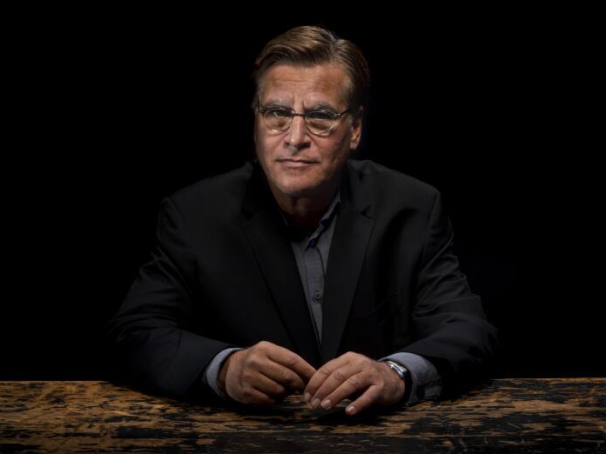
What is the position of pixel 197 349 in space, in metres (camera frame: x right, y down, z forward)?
(-0.30, 0.35, 3.15)

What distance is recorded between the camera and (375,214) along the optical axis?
3.51 metres

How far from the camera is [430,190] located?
11.9ft

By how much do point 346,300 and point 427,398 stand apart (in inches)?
17.7

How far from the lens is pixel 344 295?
11.2 feet

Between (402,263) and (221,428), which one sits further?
(402,263)

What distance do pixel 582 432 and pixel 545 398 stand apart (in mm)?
343

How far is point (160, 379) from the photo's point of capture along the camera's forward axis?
3164 mm

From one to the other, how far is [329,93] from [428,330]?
2.66 ft

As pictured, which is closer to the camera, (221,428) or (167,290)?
(221,428)

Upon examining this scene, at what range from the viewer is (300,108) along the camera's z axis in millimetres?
3365

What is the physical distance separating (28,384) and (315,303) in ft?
3.00

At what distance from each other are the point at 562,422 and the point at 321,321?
0.88 meters

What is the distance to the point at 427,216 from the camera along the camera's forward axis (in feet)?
11.7

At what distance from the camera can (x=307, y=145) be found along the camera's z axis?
3371 mm

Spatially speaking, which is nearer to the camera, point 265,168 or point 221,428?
point 221,428

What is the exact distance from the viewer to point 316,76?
3.38 meters

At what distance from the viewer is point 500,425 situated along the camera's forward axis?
2871mm

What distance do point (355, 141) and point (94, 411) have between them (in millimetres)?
1172

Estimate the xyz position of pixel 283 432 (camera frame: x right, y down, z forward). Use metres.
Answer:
(-0.05, 0.53, 2.82)

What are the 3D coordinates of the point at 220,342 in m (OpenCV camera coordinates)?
(-0.24, 0.34, 3.28)
